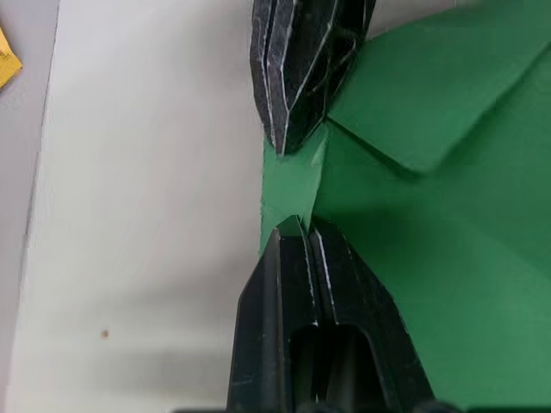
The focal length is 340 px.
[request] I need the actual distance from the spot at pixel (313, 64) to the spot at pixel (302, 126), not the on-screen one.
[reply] around 1.8 centimeters
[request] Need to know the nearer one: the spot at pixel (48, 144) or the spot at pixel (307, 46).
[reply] the spot at pixel (307, 46)
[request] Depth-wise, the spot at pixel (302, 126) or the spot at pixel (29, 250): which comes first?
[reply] the spot at pixel (302, 126)
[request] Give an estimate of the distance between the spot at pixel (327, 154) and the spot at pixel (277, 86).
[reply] around 2.5 centimeters
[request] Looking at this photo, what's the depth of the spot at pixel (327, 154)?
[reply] around 10.4 centimeters
